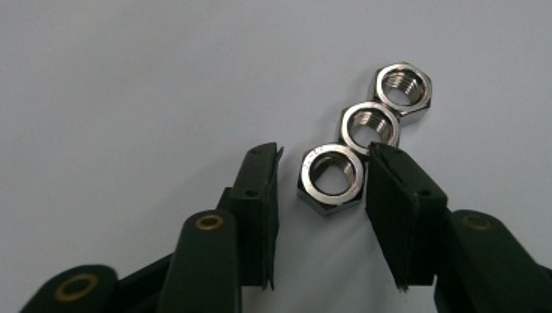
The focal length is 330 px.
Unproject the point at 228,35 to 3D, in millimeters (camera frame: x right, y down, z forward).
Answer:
(-20, -52, 139)

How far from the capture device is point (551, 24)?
0.136 m

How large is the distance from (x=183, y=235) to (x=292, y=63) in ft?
0.296

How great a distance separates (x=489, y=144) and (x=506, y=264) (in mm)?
80

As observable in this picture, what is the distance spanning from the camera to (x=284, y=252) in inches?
4.29

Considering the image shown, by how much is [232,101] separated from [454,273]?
9.5 cm

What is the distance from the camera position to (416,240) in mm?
70

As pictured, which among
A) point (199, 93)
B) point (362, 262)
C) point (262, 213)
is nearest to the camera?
point (262, 213)

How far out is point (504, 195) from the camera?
4.45 inches

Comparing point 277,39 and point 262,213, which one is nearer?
point 262,213

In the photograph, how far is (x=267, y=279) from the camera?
7.8 cm

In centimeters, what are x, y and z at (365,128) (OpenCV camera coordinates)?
(3.4, -1.1, 12.3)

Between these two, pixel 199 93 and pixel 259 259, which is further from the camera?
pixel 199 93

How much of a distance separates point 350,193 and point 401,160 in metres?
0.017

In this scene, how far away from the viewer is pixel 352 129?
122 mm

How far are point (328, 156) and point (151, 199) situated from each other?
0.064 metres

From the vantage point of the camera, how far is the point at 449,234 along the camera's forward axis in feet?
0.218

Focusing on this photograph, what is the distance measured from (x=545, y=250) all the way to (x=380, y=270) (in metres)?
0.058

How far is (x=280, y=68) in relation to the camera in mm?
133

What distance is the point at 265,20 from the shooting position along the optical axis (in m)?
0.141

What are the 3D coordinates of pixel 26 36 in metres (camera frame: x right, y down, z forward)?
(-0.106, -0.051, 0.141)

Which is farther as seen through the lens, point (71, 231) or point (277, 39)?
point (277, 39)

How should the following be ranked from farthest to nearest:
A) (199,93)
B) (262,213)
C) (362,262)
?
(199,93)
(362,262)
(262,213)
